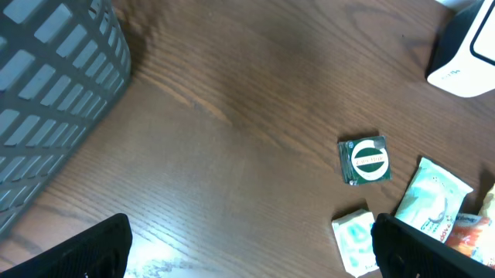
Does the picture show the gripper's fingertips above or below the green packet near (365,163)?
below
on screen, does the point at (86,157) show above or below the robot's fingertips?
above
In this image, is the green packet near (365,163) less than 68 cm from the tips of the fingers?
yes
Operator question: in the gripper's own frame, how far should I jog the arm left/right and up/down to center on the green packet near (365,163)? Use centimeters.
right: 16.1 cm, then down: 10.9 cm
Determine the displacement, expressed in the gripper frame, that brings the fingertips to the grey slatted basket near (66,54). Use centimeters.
left: 13.4 cm, then up: 4.8 cm, then forward: 12.0 cm
